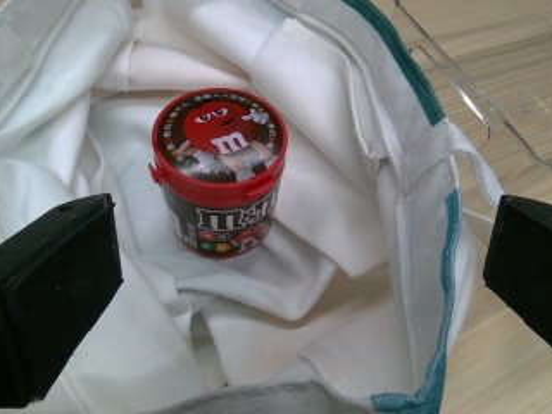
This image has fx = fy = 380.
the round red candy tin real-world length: 3.5 in.
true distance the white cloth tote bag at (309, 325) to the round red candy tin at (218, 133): 4.6 in.
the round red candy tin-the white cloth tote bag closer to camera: The round red candy tin.
